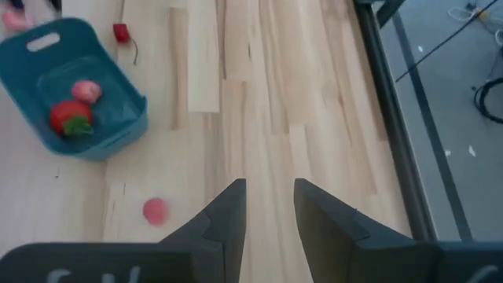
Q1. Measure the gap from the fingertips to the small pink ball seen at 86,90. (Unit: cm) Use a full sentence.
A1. Distance from the claw tips to the small pink ball seen at 86,90 is estimated at 29.0 centimeters.

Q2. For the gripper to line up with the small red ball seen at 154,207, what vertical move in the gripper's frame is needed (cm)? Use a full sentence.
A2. Viewed through the wrist-mounted camera, the small red ball seen at 154,207 is displaced vertically from the gripper's boresight by 10.5 centimeters down.

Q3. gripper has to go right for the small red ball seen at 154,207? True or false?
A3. false

